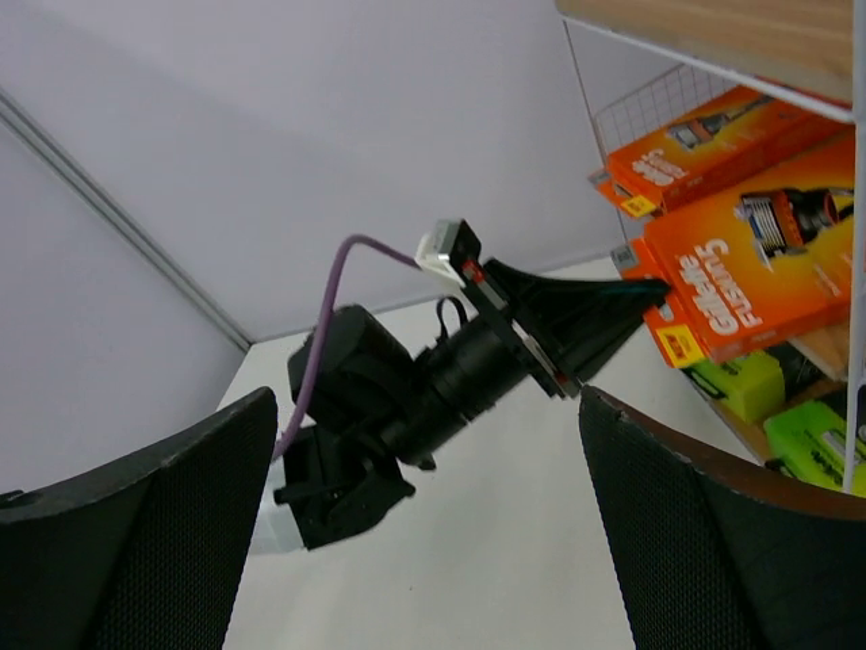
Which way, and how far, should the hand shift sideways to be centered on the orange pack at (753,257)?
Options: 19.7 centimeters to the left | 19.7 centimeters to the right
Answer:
19.7 centimeters to the right
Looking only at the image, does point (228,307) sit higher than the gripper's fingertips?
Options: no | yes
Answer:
yes
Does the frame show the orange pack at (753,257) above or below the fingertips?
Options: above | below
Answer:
above
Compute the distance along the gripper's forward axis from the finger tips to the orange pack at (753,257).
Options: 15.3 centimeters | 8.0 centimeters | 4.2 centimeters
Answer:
15.3 centimeters
